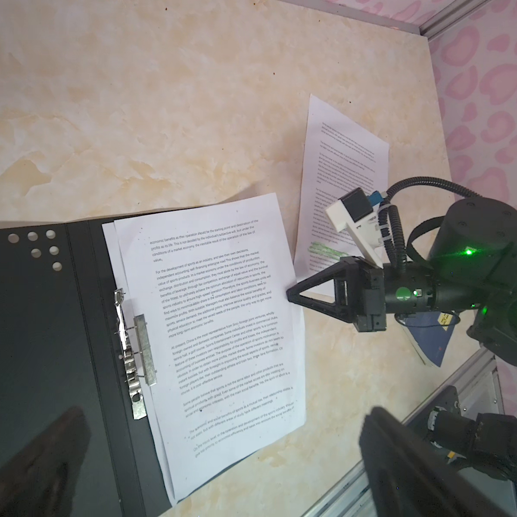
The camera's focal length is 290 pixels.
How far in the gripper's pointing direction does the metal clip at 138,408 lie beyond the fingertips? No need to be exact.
About 0.15 m, forward only.
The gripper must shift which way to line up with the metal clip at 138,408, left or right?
It's left for the metal clip at 138,408.
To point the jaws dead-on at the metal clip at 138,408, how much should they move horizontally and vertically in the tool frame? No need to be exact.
The gripper should go 0.09 m to the left and 0.19 m down.
